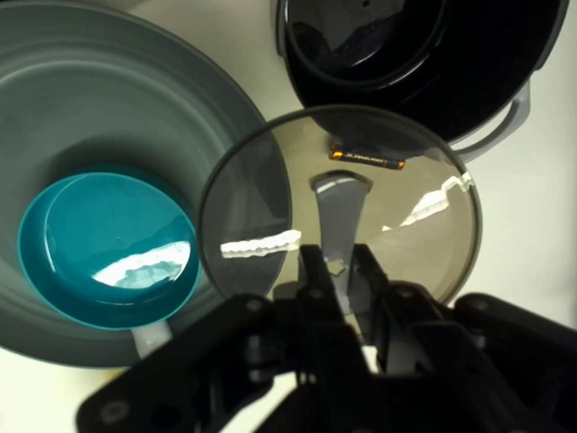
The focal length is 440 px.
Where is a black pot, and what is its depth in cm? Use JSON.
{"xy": [479, 46], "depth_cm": 22.4}
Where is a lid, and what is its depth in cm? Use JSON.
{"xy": [372, 187], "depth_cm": 16.2}
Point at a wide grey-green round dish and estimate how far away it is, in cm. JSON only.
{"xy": [41, 89], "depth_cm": 25.6}
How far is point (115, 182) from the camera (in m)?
0.285
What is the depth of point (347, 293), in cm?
16.8
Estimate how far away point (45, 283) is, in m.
0.296
